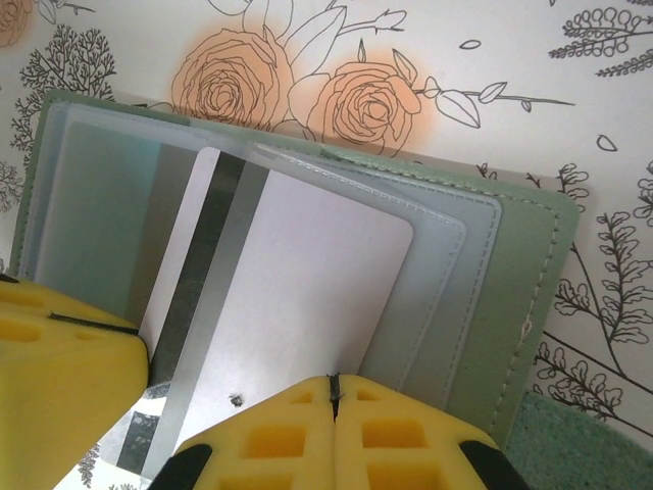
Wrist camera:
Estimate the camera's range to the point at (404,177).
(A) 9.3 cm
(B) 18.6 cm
(A)

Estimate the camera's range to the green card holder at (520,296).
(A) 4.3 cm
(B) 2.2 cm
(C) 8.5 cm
(C)

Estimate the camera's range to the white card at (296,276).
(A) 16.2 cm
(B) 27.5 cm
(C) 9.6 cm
(C)

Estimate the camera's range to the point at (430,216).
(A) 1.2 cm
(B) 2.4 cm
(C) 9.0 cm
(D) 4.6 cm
(C)

